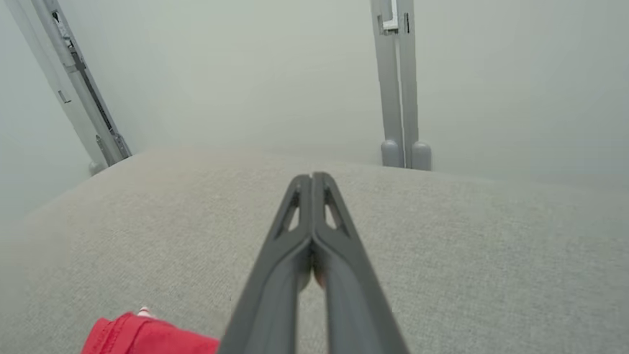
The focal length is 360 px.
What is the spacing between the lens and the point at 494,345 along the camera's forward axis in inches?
9.66

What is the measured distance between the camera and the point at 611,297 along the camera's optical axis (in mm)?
260

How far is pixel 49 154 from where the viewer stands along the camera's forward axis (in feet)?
3.03

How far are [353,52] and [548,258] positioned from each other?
55.8 centimetres

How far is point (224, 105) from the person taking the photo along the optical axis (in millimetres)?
979

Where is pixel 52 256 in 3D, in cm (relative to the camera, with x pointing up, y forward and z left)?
(-10.0, 43.1, 32.9)

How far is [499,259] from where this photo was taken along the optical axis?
30.4 cm

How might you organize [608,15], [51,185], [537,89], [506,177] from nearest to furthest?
[608,15] → [537,89] → [506,177] → [51,185]

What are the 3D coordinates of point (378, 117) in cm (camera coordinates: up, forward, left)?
(13.3, 79.3, -14.2)

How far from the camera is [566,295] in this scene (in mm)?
267

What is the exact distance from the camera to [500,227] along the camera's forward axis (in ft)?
1.11

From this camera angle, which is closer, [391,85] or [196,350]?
[196,350]

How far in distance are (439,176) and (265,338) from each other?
422 millimetres

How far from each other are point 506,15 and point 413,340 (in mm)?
557

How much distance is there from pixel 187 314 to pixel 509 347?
24.9 centimetres

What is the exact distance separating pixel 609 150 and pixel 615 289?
1.575ft

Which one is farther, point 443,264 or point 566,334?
point 443,264

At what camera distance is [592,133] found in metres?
0.62

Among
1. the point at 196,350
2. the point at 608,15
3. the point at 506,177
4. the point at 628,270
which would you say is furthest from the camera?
the point at 506,177

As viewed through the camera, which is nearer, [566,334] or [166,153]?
[566,334]

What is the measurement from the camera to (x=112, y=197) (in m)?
0.53

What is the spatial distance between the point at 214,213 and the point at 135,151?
1026 millimetres

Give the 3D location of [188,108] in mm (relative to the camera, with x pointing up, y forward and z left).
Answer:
(208, 1049, 381)
